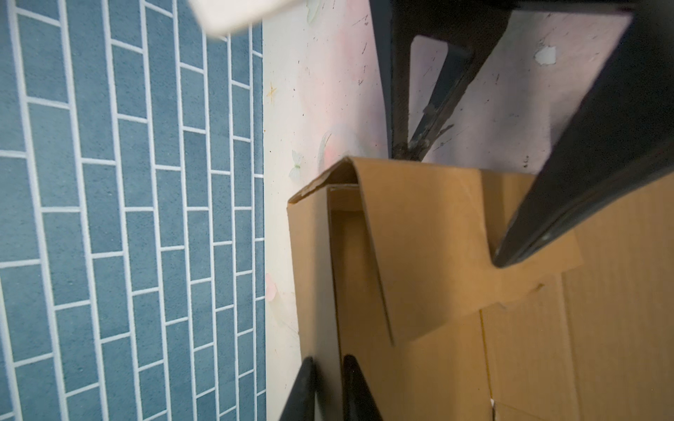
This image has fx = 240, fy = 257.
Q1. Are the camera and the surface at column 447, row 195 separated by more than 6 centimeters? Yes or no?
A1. Yes

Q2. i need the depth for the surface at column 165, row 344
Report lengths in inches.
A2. 16.1 inches

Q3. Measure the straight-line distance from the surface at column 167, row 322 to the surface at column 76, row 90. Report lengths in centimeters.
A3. 34.1 centimeters

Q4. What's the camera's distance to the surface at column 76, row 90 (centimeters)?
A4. 31.1 centimeters

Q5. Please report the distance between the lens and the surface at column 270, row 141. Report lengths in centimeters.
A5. 43.2 centimeters

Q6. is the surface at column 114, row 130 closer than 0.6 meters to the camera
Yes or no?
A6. Yes

